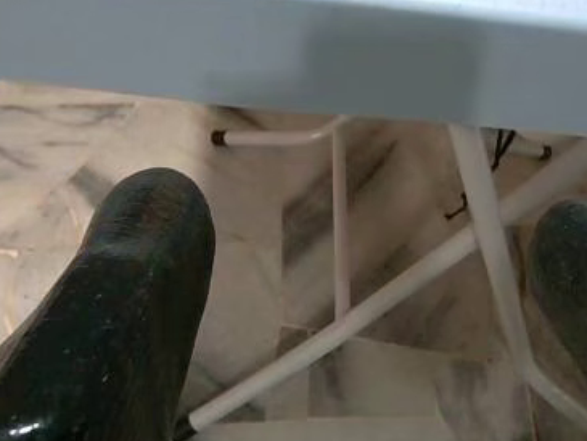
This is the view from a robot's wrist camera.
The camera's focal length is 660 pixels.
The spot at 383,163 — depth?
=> 1.052m
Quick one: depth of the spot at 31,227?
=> 0.936m
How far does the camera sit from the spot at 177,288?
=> 0.084m
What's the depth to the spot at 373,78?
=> 0.174m
